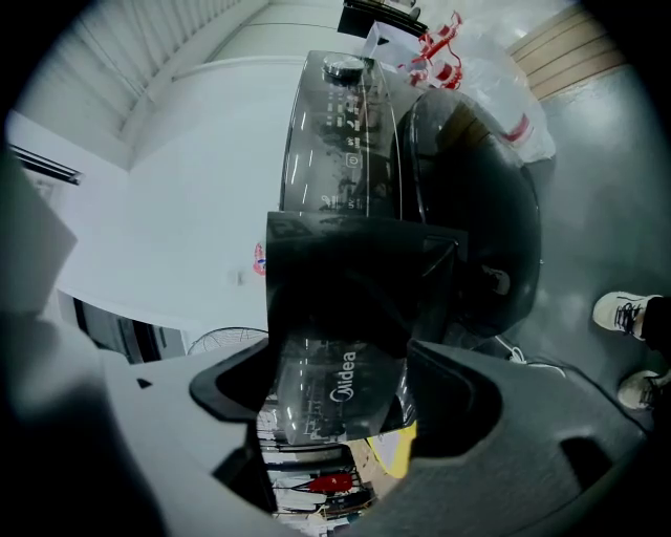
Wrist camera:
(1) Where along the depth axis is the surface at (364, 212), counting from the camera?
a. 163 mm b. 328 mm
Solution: a
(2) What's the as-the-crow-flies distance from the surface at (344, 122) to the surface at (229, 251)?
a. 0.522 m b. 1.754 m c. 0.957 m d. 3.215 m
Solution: c
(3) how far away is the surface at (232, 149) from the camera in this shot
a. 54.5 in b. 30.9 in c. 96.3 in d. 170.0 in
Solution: b
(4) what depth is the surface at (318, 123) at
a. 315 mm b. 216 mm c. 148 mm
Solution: c
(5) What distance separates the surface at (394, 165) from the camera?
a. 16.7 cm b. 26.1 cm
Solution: a
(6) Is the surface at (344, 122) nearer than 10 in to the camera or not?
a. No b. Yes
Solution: b
